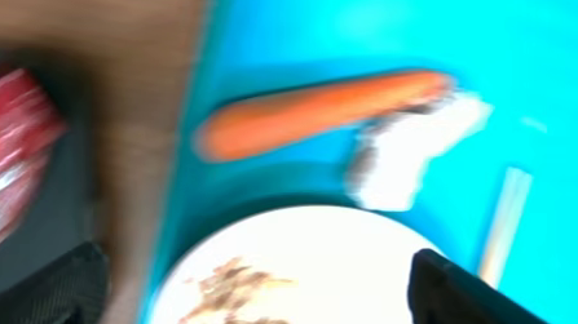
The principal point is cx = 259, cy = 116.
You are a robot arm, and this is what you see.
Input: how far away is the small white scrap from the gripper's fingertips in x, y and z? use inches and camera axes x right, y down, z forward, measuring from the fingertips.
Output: 3.1, -0.9, 4.8
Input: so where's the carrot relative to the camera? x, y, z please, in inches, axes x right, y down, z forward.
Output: 0.1, 0.1, 8.1
